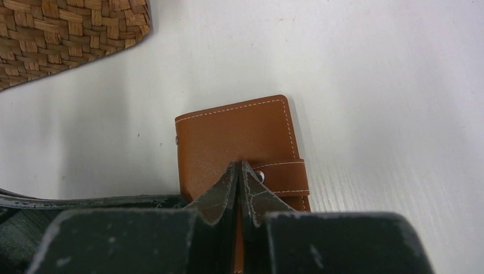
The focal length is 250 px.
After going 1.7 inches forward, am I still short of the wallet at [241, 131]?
No

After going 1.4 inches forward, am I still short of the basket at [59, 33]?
Yes

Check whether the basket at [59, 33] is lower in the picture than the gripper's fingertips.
No

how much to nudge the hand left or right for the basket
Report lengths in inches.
4.8 inches left

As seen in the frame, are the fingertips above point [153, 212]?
Yes

